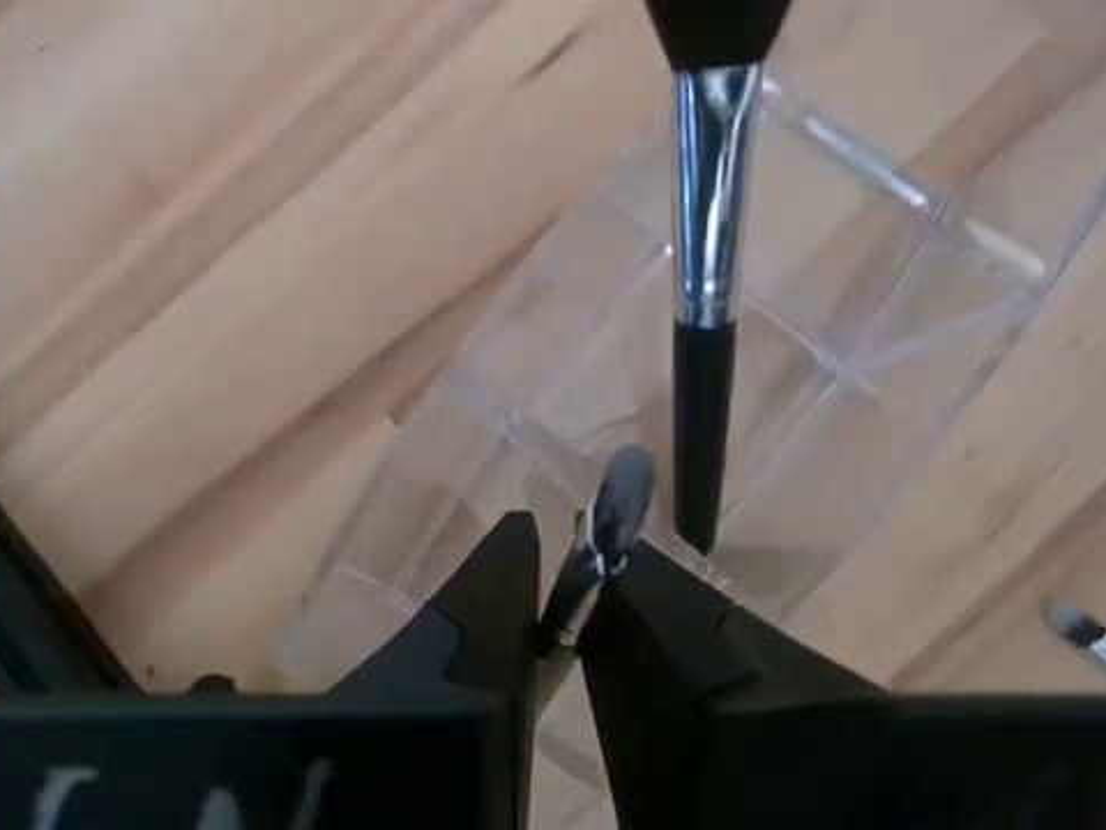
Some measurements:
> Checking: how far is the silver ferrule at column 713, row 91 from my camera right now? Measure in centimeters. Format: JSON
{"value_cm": 9.1}
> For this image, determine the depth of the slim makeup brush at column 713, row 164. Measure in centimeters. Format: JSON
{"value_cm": 9.6}
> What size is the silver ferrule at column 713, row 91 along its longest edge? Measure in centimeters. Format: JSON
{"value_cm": 3.5}
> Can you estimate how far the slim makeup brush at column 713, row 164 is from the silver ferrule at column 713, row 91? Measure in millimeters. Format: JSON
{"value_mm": 9}
